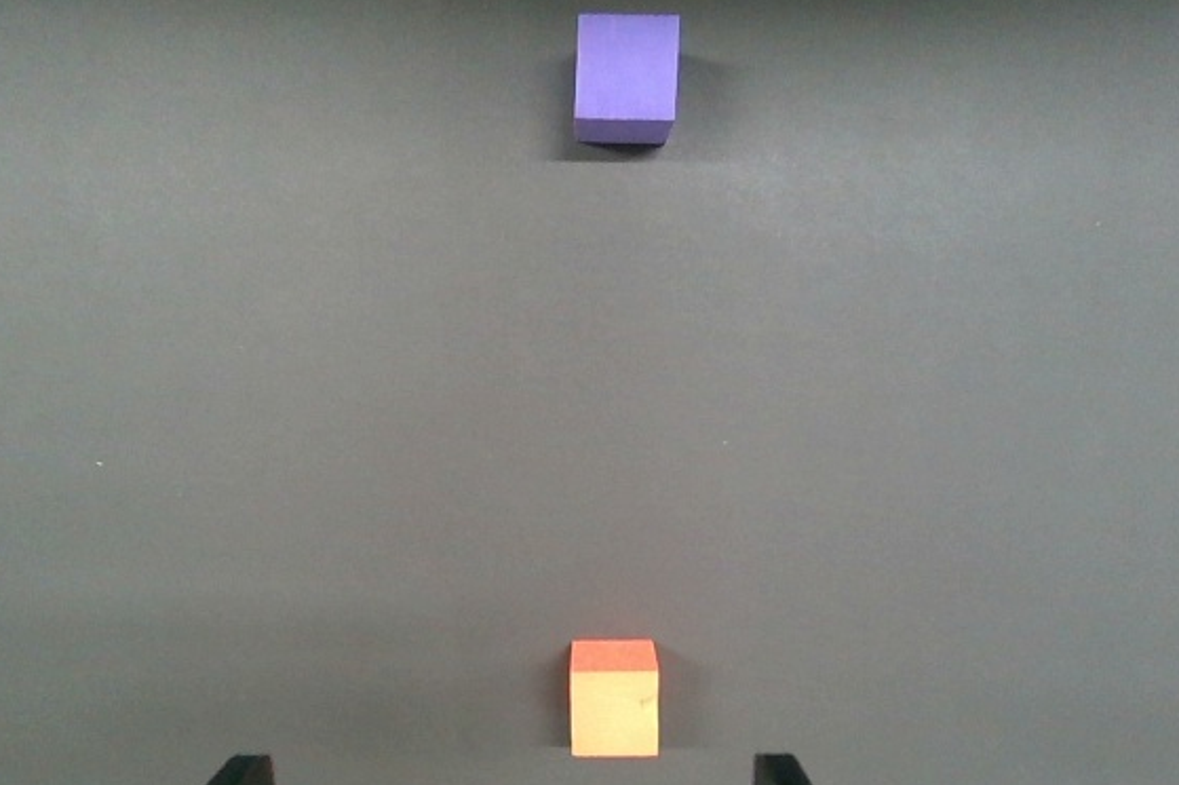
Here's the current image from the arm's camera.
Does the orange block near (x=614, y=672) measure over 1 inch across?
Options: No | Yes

Yes

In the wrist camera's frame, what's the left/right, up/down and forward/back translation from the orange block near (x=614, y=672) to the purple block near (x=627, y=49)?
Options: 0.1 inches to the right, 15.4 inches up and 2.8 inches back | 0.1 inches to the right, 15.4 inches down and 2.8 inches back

0.1 inches to the right, 15.4 inches up and 2.8 inches back

